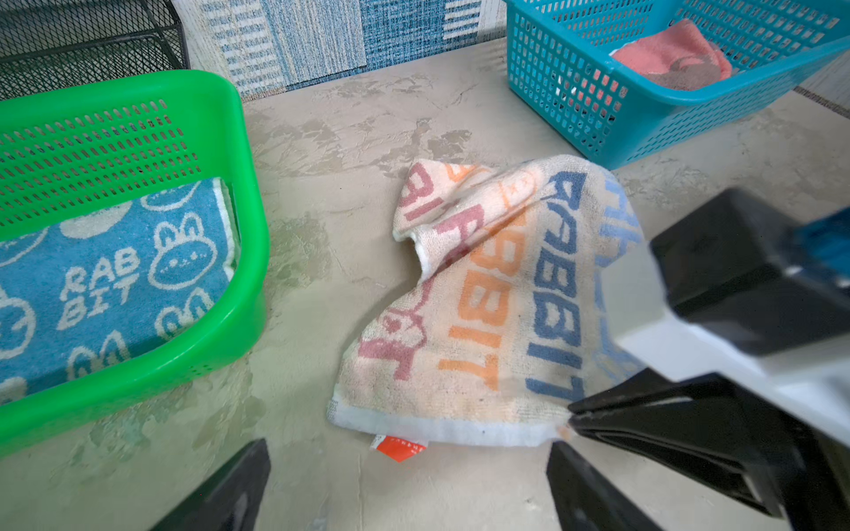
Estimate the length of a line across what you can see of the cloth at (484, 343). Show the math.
Physical span: about 22.0 cm
Edges: (484, 444), (485, 167)
Span in pixels = sqrt((485 - 484)^2 + (444 - 167)^2) = 277 px
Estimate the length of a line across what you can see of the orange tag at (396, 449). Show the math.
Physical span: about 3.0 cm
Edges: (372, 443), (415, 454)
Span in pixels = sqrt((415 - 372)^2 + (454 - 443)^2) = 44 px
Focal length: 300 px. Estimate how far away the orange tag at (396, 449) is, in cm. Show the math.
Depth = focal length * physical span / span in pixels = 300 * 3.0 / 44 = 20.5 cm
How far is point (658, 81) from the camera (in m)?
0.342
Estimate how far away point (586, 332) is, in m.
0.226
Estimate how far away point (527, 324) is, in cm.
22.1
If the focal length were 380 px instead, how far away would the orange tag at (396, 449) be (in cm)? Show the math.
Depth = focal length * physical span / span in pixels = 380 * 3.0 / 44 = 25.9 cm
